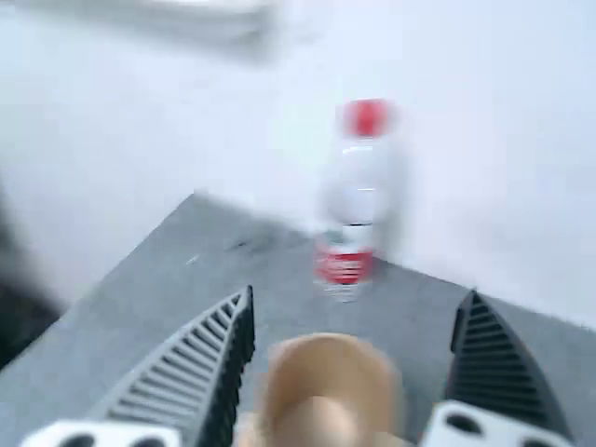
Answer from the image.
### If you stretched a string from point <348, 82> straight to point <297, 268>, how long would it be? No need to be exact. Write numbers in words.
seven inches

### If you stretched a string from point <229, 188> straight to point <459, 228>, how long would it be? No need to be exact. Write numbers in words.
ten inches

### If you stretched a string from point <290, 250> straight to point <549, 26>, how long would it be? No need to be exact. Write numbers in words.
eleven inches

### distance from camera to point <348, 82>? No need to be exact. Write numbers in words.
fourteen inches

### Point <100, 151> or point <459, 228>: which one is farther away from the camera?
point <100, 151>

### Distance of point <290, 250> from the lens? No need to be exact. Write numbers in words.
eighteen inches

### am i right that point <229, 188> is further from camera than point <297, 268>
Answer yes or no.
yes

